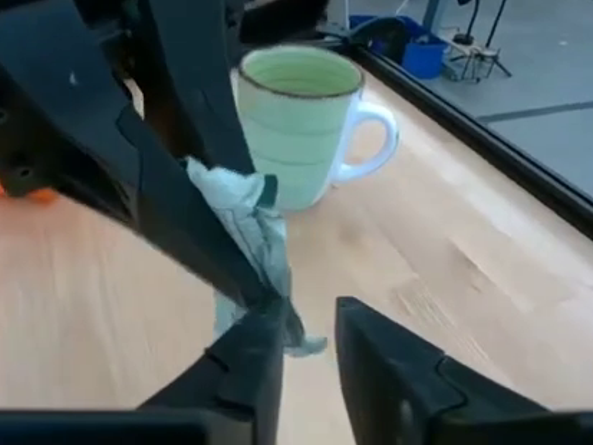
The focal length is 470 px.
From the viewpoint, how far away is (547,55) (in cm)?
329.9

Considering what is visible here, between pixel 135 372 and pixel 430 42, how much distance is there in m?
2.780

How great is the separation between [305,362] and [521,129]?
8.064 feet

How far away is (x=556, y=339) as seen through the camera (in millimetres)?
302

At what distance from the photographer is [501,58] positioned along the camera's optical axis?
3.166 metres

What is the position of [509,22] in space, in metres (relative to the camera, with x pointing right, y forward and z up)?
(1.648, 3.793, 1.563)

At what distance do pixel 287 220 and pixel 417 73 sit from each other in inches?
100.91

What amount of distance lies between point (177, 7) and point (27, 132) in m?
0.046

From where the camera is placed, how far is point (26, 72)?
8.8 centimetres

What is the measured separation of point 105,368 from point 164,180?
0.605 feet

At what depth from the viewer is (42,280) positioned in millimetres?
284

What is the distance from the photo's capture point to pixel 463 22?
3.073 meters

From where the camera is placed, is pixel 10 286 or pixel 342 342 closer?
pixel 342 342

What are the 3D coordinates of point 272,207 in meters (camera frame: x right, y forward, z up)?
(-0.006, 0.107, 0.003)

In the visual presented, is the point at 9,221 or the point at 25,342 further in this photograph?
the point at 9,221

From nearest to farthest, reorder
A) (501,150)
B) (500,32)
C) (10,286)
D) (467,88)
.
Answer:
(10,286) → (501,150) → (467,88) → (500,32)

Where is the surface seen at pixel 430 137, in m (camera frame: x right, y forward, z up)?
(0.135, 0.490, 0.087)

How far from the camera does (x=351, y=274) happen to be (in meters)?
0.324

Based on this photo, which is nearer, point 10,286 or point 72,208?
point 10,286

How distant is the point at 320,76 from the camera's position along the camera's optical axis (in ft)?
1.188

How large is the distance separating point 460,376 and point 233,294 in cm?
5.5

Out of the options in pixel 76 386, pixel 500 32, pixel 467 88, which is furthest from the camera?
pixel 500 32

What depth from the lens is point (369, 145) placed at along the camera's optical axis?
18.24 inches
